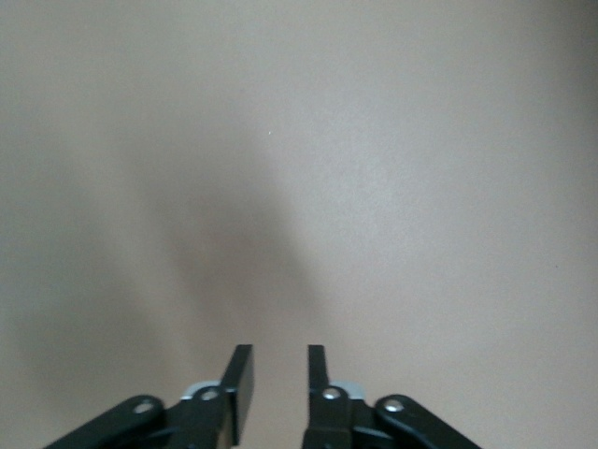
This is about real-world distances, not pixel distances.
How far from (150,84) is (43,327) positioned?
0.249 metres

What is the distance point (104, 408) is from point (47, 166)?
0.234 metres

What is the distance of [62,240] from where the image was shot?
13.11 inches

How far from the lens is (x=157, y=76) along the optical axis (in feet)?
1.051

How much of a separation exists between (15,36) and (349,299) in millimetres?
379

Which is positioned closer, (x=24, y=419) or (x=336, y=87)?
(x=336, y=87)

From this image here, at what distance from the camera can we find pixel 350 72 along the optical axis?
320 millimetres

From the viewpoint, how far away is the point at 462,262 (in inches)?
13.15

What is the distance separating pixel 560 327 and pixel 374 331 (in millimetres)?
176

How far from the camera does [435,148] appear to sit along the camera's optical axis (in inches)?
12.80

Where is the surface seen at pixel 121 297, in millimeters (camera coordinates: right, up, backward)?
(-169, -65, -337)

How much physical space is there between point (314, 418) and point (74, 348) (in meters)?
0.331

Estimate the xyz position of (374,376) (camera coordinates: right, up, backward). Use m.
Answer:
(0.069, -0.141, -0.343)

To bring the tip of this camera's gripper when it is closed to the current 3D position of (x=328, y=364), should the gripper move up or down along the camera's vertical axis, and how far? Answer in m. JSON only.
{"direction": "down", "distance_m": 0.066}

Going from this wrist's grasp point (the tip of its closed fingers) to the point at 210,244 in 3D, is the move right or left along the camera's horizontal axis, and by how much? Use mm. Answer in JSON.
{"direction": "left", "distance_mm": 73}

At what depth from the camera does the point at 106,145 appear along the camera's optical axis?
325 millimetres

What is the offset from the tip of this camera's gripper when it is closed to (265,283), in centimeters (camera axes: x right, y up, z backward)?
(-2.3, 1.1, -17.2)

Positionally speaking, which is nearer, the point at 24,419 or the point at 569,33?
the point at 569,33

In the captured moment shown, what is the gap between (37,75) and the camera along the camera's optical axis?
32.0 cm

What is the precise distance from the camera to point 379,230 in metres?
0.332

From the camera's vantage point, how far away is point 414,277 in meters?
0.335

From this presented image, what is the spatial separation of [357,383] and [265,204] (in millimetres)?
190

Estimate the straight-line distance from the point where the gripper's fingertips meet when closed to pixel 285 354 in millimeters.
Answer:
186

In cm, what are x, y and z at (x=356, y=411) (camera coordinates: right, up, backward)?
(1.7, -5.8, -11.5)
